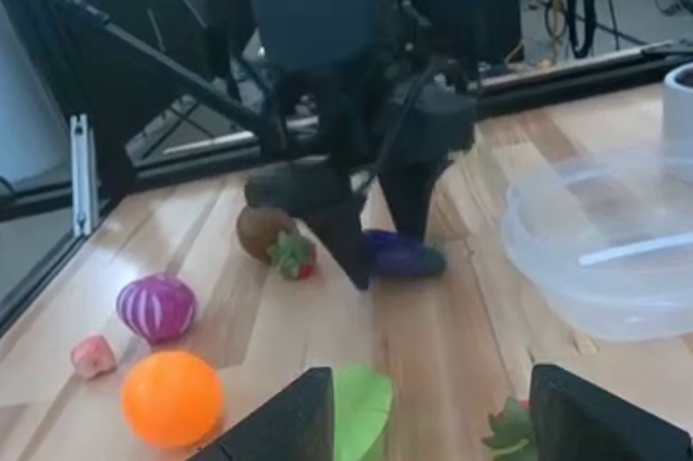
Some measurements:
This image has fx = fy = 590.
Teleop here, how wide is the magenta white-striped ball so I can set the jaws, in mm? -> roughly 50 millimeters
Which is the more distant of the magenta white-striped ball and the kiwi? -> The kiwi is the more distant one.
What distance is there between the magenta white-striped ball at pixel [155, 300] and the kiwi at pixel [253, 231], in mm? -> It's about 112 millimeters.
